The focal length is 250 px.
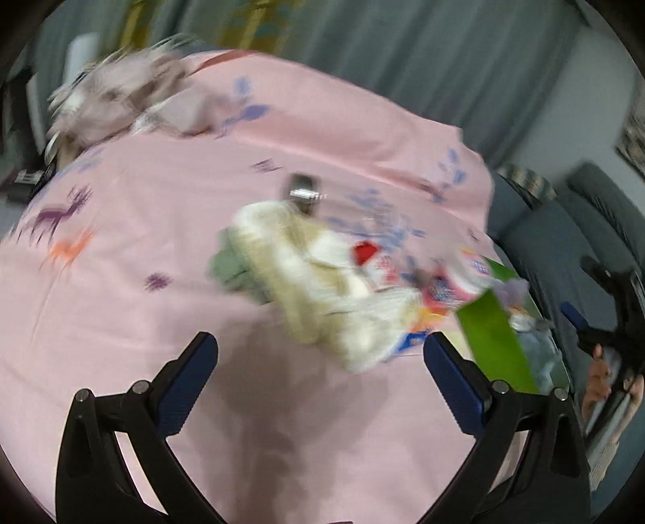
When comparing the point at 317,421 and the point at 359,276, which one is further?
the point at 359,276

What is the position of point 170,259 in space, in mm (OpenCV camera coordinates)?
(-152, -4, 212)

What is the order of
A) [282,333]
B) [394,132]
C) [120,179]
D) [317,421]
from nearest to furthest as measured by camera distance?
[317,421] < [282,333] < [120,179] < [394,132]

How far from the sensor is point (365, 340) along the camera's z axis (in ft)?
0.698

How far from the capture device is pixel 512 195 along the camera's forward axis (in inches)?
30.98

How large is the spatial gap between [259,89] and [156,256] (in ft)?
1.431

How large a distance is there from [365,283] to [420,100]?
103.1 centimetres

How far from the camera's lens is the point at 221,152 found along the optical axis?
0.385 m

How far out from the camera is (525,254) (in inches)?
26.57

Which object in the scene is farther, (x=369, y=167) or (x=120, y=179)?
(x=369, y=167)

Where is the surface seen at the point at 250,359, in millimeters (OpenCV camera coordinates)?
(-59, 78, 184)

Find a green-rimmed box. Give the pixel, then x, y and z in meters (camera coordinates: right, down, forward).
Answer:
(494,339), at (0.222, 0.098, 0.254)

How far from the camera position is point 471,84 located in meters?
0.794

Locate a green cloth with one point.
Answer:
(228,270)

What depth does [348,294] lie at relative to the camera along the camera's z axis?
0.820 feet

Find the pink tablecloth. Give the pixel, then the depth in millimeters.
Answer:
[141, 250], 201 millimeters

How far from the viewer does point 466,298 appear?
237 mm

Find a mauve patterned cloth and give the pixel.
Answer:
(121,97)

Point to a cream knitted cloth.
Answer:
[323,278]

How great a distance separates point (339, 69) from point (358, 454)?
1.096m

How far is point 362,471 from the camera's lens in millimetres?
144

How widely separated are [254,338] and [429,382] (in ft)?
0.622
